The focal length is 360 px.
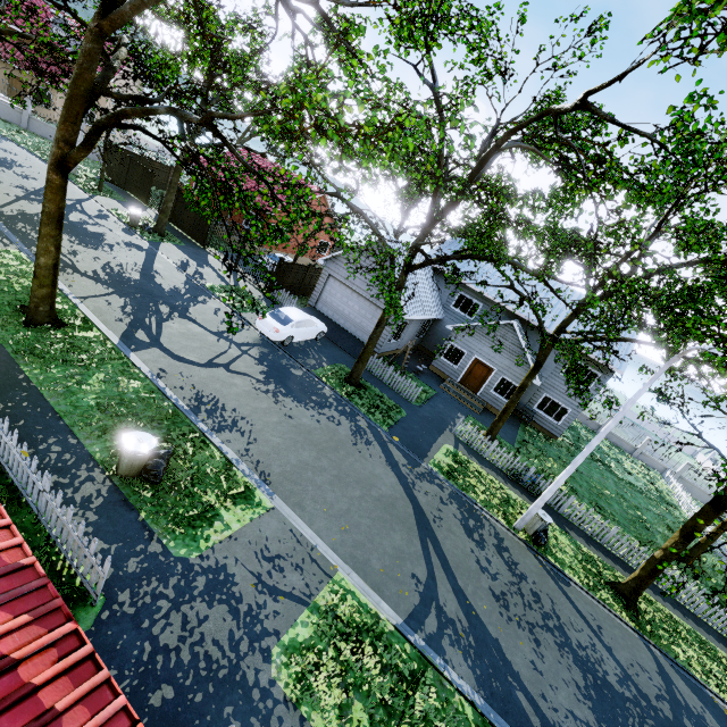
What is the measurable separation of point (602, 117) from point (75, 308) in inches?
659

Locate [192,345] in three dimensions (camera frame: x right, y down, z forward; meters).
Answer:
(-6.75, -0.70, 14.36)

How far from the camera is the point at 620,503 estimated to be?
21.4 metres

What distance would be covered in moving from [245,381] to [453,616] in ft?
33.3

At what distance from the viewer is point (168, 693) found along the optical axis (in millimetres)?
5535

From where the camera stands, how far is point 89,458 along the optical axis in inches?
321

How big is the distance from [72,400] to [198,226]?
775 inches

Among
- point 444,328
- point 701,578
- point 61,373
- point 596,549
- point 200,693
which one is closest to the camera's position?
point 200,693

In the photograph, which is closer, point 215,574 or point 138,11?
point 215,574

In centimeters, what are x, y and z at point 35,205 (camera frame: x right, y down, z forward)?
(-1678, -811, 1861)

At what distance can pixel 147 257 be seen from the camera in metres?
19.7

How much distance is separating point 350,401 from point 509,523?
8.16 meters

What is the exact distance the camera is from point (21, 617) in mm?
2771

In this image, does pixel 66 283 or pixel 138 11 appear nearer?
pixel 138 11

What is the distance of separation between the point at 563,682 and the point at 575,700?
37 centimetres

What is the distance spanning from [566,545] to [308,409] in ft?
38.9

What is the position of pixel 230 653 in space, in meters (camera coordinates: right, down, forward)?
(-2.32, 5.05, 6.32)

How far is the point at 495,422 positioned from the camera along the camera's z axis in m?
19.6

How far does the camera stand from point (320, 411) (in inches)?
581

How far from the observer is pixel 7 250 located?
546 inches

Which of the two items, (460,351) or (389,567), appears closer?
(389,567)

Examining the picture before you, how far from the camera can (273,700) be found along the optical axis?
606 cm

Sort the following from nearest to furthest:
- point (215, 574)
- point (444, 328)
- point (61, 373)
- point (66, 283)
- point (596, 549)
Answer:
1. point (215, 574)
2. point (61, 373)
3. point (66, 283)
4. point (596, 549)
5. point (444, 328)
